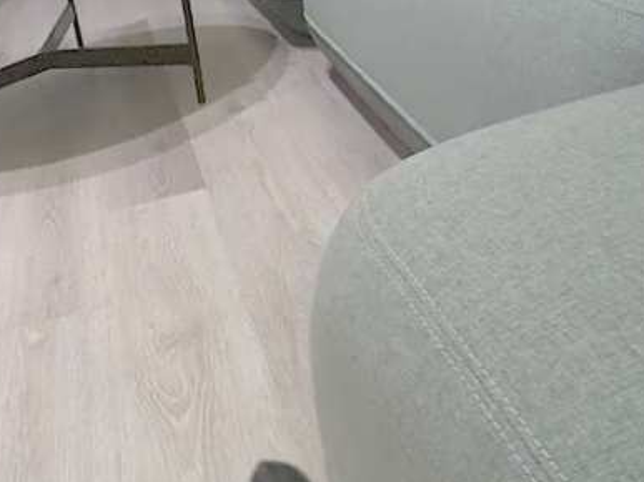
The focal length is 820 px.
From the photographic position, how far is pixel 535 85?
2.741ft

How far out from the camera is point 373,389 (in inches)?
17.78

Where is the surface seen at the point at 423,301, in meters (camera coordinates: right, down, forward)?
(0.047, 0.031, 0.430)

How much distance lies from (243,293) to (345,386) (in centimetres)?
58.2

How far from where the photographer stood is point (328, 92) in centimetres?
162.8

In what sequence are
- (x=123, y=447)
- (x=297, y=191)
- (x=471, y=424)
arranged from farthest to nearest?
(x=297, y=191)
(x=123, y=447)
(x=471, y=424)

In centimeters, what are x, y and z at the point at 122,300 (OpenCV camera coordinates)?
(-26.5, 7.7, 110.0)

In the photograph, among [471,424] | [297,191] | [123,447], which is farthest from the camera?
[297,191]

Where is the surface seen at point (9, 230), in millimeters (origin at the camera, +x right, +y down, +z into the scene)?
(-524, -27, 1346)

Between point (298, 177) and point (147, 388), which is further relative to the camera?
point (298, 177)

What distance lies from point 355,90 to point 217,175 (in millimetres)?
263

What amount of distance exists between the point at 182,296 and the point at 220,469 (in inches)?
13.38

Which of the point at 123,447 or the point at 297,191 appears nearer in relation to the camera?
the point at 123,447

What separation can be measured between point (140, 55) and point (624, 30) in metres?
1.214

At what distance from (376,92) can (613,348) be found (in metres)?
0.977

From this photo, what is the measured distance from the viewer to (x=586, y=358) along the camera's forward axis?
359mm

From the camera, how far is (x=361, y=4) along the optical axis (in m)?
1.319

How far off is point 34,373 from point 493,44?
61.8 cm

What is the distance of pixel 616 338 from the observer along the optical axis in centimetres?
36.4

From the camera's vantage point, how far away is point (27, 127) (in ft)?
5.825

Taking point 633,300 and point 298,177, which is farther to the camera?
point 298,177

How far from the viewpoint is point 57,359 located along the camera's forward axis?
0.990 metres

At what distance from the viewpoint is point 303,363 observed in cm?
92.6
